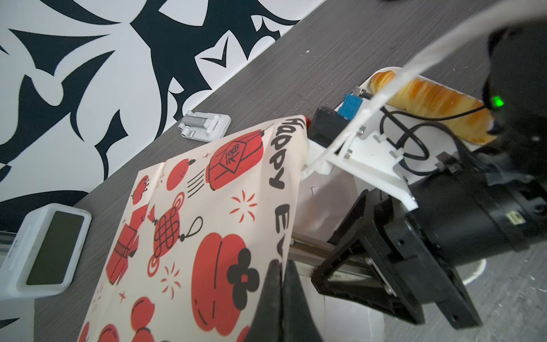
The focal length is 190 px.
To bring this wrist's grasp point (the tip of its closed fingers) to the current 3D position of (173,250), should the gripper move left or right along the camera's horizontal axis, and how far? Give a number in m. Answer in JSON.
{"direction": "left", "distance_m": 0.085}

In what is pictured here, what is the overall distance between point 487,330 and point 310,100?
363mm

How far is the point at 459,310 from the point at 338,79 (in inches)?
14.39

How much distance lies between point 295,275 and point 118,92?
495 millimetres

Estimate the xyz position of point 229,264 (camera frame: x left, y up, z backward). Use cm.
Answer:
(2.9, -5.4, -11.0)

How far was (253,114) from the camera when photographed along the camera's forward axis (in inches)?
16.02

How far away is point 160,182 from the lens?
0.744 feet

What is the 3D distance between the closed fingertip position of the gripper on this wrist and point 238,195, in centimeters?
5.8

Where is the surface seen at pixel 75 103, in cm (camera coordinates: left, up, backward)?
(39.1, 10.6, -36.3)

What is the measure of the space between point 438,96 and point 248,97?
34.3 centimetres

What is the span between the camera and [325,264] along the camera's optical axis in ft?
0.528

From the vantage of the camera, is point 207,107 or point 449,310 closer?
point 449,310

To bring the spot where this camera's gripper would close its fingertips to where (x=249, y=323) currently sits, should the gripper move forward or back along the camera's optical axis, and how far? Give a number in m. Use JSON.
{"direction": "back", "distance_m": 0.034}

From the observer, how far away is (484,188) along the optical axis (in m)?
0.110

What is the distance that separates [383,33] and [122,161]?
2.184 feet

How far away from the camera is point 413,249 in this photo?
0.108m

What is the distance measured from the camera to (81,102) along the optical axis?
1.203 ft

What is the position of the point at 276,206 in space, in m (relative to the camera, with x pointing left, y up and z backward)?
(0.002, -0.023, -0.110)

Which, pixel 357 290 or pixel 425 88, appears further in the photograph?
pixel 425 88

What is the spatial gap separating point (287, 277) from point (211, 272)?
58 mm

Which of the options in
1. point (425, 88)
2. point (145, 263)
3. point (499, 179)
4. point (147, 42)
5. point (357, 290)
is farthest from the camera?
point (147, 42)

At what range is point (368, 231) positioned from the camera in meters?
0.124

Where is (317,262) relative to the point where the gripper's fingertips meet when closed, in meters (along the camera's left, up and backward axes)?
(-0.035, -0.037, -0.085)

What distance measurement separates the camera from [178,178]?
20.9cm

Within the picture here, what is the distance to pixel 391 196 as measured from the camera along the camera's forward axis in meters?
0.141

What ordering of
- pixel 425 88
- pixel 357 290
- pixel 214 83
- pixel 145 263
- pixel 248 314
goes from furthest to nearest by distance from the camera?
1. pixel 214 83
2. pixel 425 88
3. pixel 145 263
4. pixel 357 290
5. pixel 248 314

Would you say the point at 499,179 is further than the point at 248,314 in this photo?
Yes
